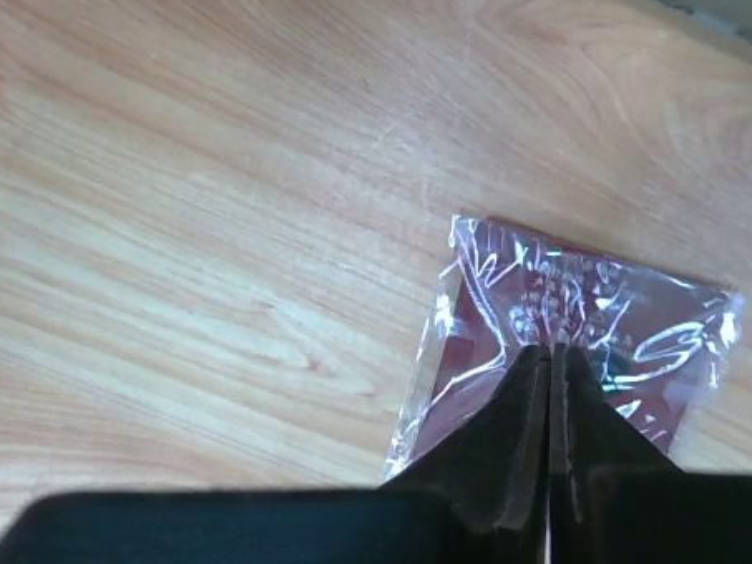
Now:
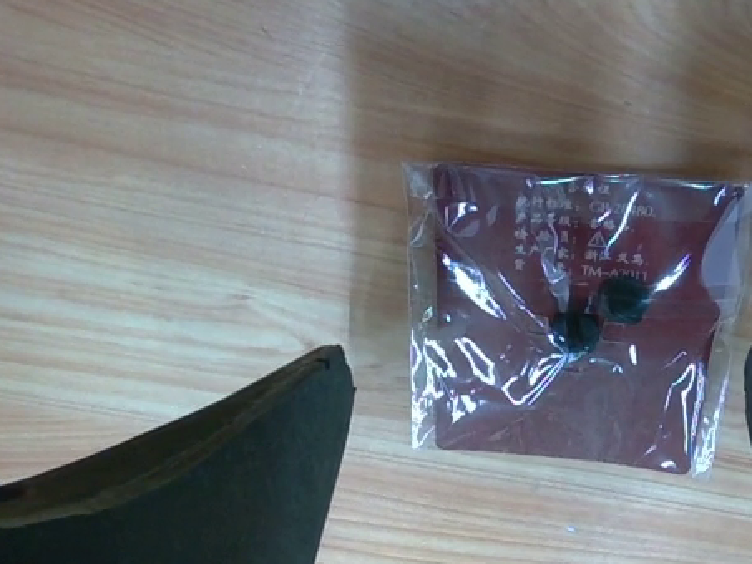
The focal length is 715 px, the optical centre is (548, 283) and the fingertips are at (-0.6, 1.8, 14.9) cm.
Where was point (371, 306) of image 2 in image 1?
[381, 337]
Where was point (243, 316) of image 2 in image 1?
[261, 322]
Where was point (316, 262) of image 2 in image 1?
[344, 287]
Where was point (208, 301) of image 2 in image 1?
[234, 302]
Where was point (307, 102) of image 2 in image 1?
[383, 148]
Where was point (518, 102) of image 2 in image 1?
[558, 187]
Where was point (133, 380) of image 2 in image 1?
[133, 365]
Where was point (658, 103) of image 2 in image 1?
[670, 213]
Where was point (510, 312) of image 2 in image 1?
[509, 362]
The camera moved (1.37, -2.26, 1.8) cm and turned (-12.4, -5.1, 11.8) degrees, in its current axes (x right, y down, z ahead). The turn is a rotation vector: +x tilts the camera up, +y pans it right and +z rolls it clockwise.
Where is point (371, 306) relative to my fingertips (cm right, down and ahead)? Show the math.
Same point in image 1: (381, 337)
Lens distortion: small
Without the rotation = (381, 337) rotated by (12.4, 5.1, -11.8) degrees = (445, 209)
Disparity in y = 209 - 306 = -97 px
Pixels from centre = 209 - 283 = -74 px
Depth = (focal length * move down - pixels from centre * move ahead) / disparity = (715 * (-2.26) - (-74) * 1.8) / (-97) = (-1615.9 - (-133.2)) / (-97) = -1482.7 / (-97) = 15.3 cm
Right of the camera = (x - centre x) * depth / focal length = (371 - 548) * 15.3 / 715 = -3.8 cm
Down from the camera = (y - centre y) * depth / focal length = (306 - 283) * 15.3 / 715 = 0.5 cm
From the fingertips = (right, down, depth) - fingertips = (-3.8, 0.5, 15.3) - (-0.6, 1.8, 14.9) = (-3.2, -1.3, 0.4) cm
Between the fingers? maybe
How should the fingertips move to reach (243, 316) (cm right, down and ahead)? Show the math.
Same point in image 1: (261, 322)
Lens distortion: small
Without the rotation = (261, 322) rotated by (12.4, 5.1, -11.8) degrees = (329, 219)
Disparity in y = 219 - 316 = -97 px
Pixels from centre = 219 - 283 = -64 px
Depth = (focal length * move down - pixels from centre * move ahead) / disparity = (715 * (-2.26) - (-64) * 1.8) / (-97) = (-1615.9 - (-115.2)) / (-97) = -1500.7 / (-97) = 15.5 cm
Right of the camera = (x - centre x) * depth / focal length = (243 - 548) * 15.5 / 715 = -6.6 cm
Down from the camera = (y - centre y) * depth / focal length = (316 - 283) * 15.5 / 715 = 0.7 cm
From the fingertips = (right, down, depth) - fingertips = (-6.6, 0.7, 15.5) - (-0.6, 1.8, 14.9) = (-6.0, -1.1, 0.6) cm
Between the fingers? no
